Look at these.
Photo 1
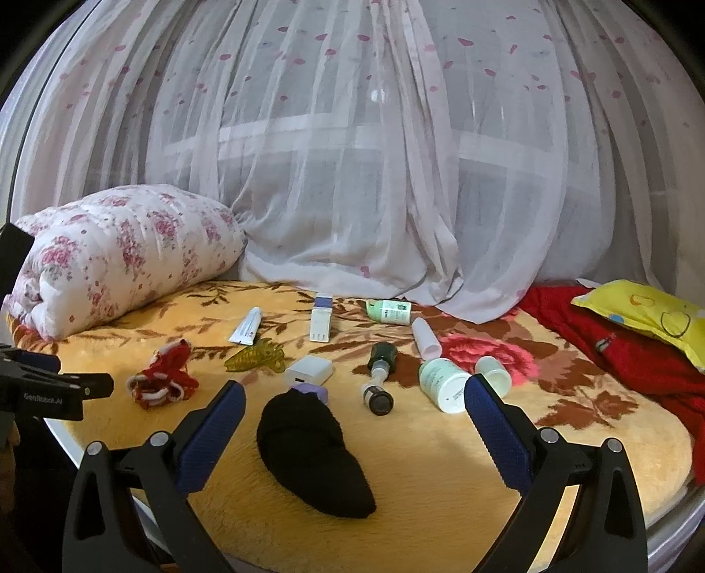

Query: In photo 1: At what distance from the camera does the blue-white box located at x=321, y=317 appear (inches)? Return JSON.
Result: {"estimate_in": 15.8}
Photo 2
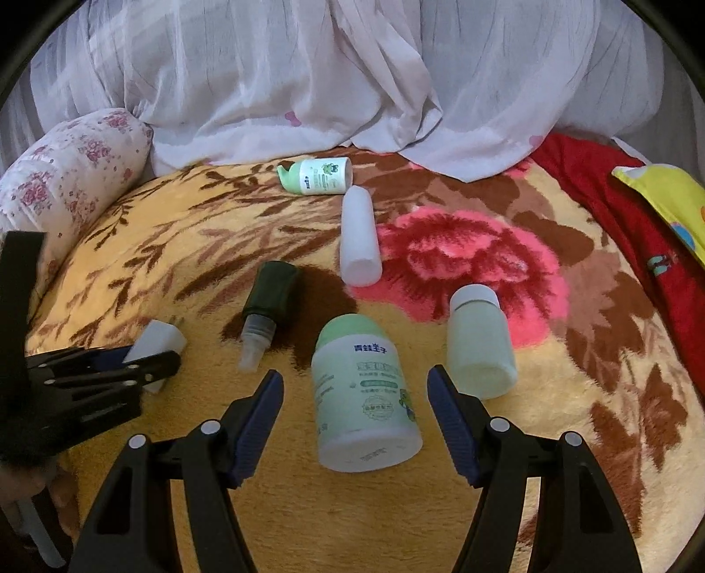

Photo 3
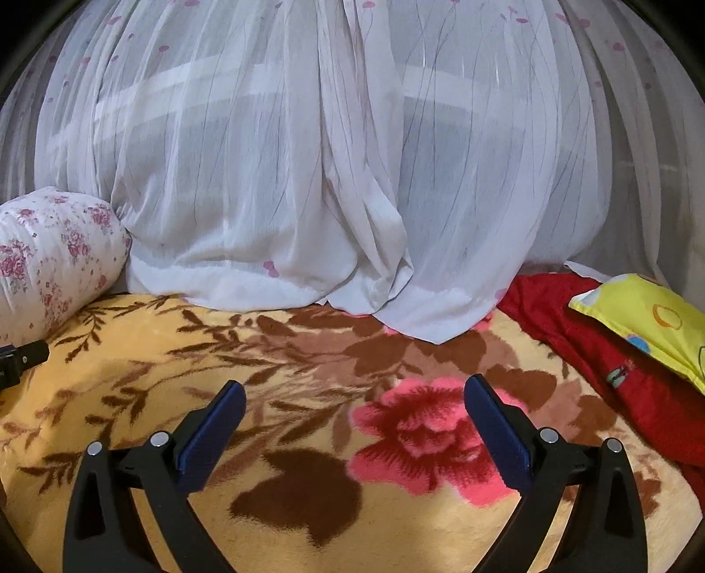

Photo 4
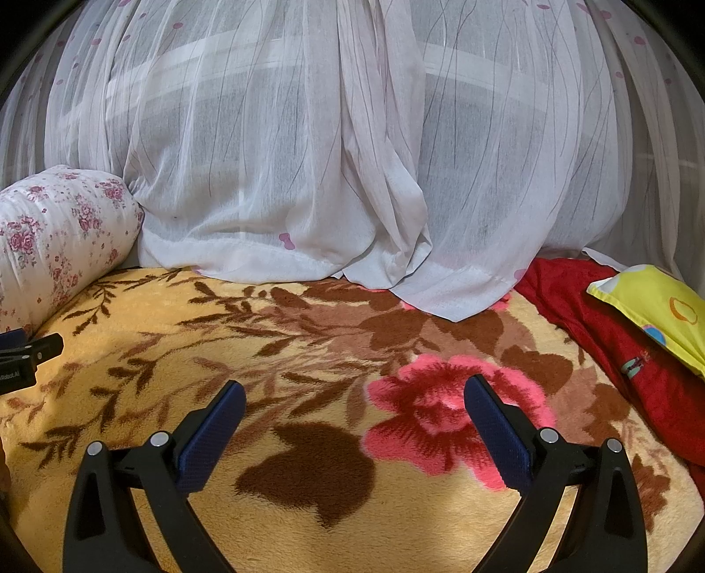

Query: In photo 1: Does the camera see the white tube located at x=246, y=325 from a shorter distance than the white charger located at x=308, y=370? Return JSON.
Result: {"estimate": false}
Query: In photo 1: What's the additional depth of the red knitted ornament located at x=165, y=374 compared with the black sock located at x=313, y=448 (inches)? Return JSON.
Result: {"estimate_in": 2.4}
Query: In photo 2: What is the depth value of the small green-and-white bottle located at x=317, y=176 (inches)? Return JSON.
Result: {"estimate_in": 11.3}
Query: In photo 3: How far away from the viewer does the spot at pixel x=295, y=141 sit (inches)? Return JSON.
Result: {"estimate_in": 13.3}
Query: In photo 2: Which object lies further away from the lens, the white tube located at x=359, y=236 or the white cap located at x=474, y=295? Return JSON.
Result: {"estimate": "white tube"}
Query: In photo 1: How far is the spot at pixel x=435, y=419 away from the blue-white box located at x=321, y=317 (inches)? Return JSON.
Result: {"estimate_in": 9.1}
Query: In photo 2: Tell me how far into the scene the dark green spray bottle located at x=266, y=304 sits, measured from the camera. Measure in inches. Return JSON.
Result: {"estimate_in": 7.2}
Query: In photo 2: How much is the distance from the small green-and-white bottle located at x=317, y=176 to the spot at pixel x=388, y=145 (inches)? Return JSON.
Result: {"estimate_in": 6.2}
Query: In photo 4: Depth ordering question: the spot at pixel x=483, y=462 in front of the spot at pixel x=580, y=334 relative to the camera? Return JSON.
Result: {"estimate": true}
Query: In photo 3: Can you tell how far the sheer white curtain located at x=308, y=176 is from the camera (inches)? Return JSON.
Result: {"estimate_in": 14.4}
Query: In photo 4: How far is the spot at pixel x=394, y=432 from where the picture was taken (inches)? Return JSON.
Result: {"estimate_in": 8.2}
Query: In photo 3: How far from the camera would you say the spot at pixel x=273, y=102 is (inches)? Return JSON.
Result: {"estimate_in": 13.6}
